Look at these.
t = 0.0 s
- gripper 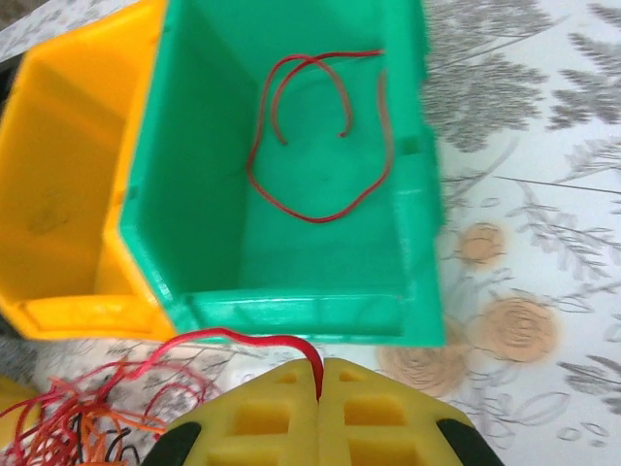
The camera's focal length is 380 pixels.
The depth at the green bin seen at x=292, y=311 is 15 cm.
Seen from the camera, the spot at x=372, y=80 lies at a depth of 22 cm.
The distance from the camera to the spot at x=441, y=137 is 20 cm.
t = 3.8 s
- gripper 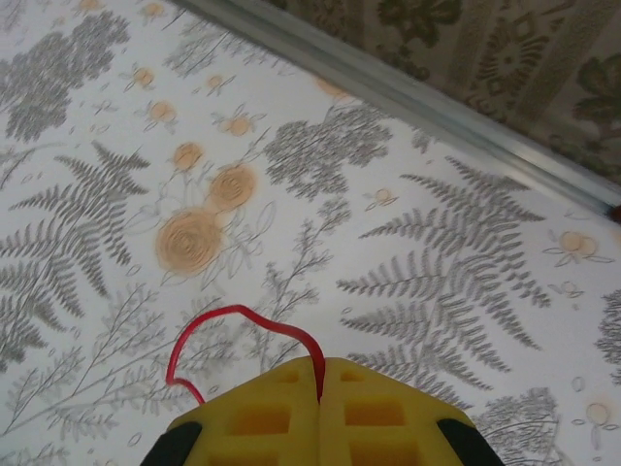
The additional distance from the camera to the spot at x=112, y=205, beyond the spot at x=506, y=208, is 3 cm.
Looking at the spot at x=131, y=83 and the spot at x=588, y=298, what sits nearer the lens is the spot at x=588, y=298.
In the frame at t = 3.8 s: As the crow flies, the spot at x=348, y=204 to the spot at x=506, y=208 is 9 cm.
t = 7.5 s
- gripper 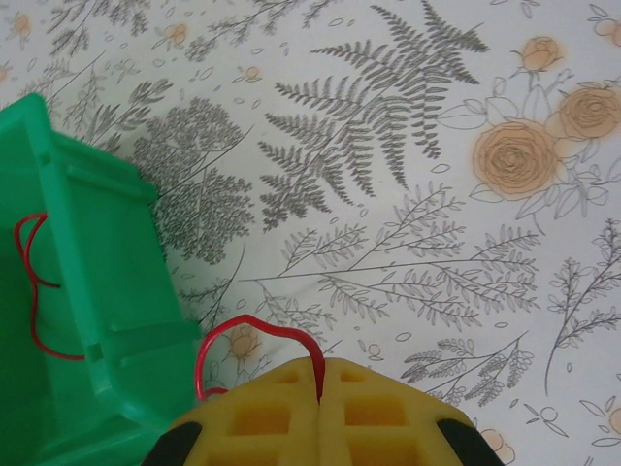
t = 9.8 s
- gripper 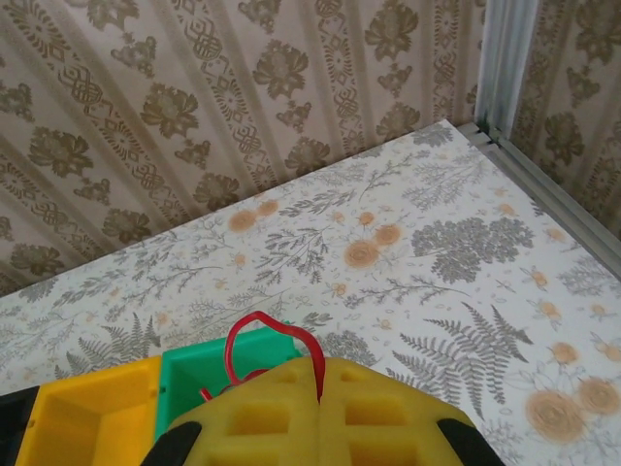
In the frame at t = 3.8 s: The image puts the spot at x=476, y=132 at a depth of 27 cm.
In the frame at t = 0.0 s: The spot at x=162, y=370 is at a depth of 22 cm.
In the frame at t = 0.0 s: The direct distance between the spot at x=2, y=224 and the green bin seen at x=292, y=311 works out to 18 cm.
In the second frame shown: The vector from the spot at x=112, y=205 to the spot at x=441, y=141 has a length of 21 cm.
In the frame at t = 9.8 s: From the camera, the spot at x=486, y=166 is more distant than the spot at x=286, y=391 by 42 cm.
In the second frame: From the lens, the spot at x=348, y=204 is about 22 cm away.
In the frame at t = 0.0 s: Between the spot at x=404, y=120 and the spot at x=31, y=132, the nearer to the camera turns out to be the spot at x=404, y=120.
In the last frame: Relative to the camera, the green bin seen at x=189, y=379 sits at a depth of 34 cm.
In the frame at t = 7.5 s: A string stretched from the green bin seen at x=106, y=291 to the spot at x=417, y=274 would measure 15 cm.
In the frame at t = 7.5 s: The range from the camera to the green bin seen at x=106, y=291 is 16 cm.
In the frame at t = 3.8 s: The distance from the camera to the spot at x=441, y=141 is 22 cm.
